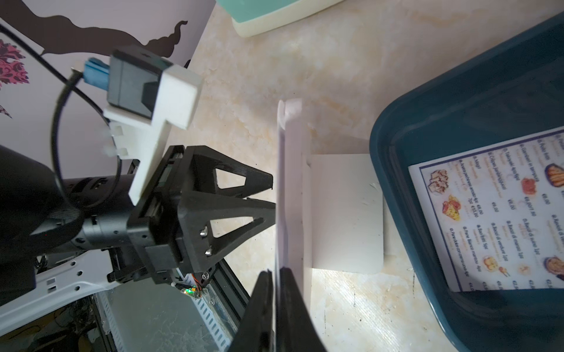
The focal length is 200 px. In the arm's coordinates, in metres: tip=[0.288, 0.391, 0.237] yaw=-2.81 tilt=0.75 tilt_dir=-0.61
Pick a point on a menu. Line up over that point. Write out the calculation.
Menu: at (490, 192)
Where the gripper would land: (349, 224)
Error right in the image ≈ 0.149 m
Error up in the image ≈ 0.042 m
Image right, in the arm's axes = (cos(yaw), sin(yaw)) = (cos(-2.81), sin(-2.81)) = (-0.946, -0.326)
Image up, in the arm's axes = (-sin(yaw), cos(yaw)) = (0.326, -0.946)
Move = error right * image right + error up * image up = 0.149 * (-0.946, -0.326) + 0.042 * (0.326, -0.946) = (-0.127, -0.088) m
Target = tip + move = (0.288, 0.391) + (-0.127, -0.088) = (0.161, 0.303) m
Length of the move = sqrt((-0.127)^2 + (-0.088)^2) = 0.155 m
Lined up to begin with (within 0.02 m)? 0.155 >= 0.02, so no
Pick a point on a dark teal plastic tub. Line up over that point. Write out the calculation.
Dark teal plastic tub: at (496, 100)
Where the gripper would land: (349, 224)
Error right in the image ≈ 0.160 m
Error up in the image ≈ 0.135 m
Image right, in the arm's axes = (cos(yaw), sin(yaw)) = (cos(-2.81), sin(-2.81)) = (-0.946, -0.326)
Image up, in the arm's axes = (-sin(yaw), cos(yaw)) = (0.326, -0.946)
Move = error right * image right + error up * image up = 0.160 * (-0.946, -0.326) + 0.135 * (0.326, -0.946) = (-0.107, -0.180) m
Target = tip + move = (0.288, 0.391) + (-0.107, -0.180) = (0.181, 0.211) m
Length of the move = sqrt((-0.107)^2 + (-0.180)^2) = 0.209 m
Lined up to begin with (within 0.02 m)? 0.209 >= 0.02, so no
